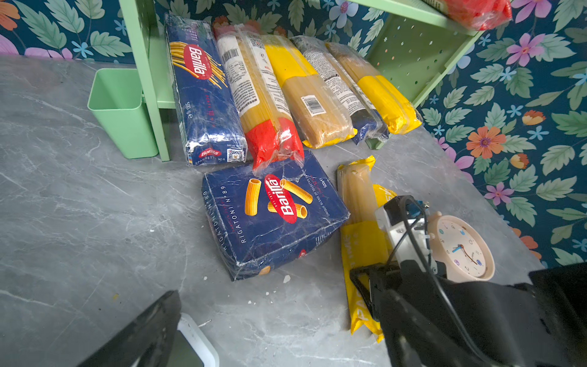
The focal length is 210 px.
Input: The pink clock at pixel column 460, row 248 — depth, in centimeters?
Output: It's 40.8 centimeters away.
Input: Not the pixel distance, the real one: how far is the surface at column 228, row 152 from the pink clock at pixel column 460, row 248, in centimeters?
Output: About 47.8 centimeters.
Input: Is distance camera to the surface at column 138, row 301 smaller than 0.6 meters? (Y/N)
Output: Y
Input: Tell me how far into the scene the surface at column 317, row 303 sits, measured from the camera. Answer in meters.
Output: About 0.311 meters.
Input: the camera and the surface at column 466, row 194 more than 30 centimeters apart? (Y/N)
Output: Y
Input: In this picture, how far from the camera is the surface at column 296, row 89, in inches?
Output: About 12.5 inches.
